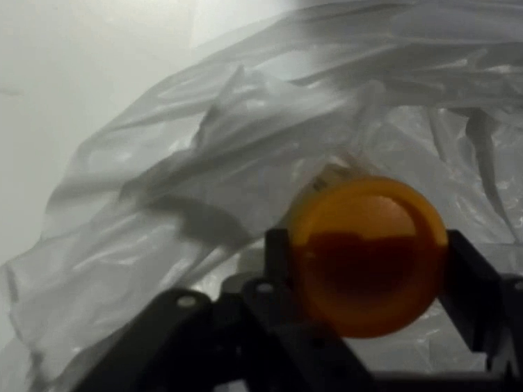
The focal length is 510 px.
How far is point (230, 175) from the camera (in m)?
0.150
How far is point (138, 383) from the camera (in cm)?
9.1
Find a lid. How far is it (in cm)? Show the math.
Pixel: (370, 271)
Edges: (359, 176), (381, 336)
Span in pixels = sqrt((381 - 359)^2 + (336 - 176)^2) = 162 px
Real span ≈ 5.1 cm
Depth = focal length * real span / span in pixels = 510 * 5.1 / 162 = 16.1 cm
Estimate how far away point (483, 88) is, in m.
0.164
